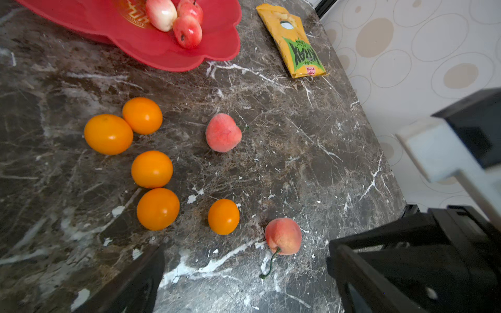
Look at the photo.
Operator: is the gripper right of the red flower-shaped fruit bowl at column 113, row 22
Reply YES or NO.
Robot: YES
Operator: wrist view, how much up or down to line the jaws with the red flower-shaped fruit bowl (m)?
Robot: 0.126 m up relative to the gripper axis.
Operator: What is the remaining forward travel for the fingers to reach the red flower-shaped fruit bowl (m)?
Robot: Estimated 0.183 m.
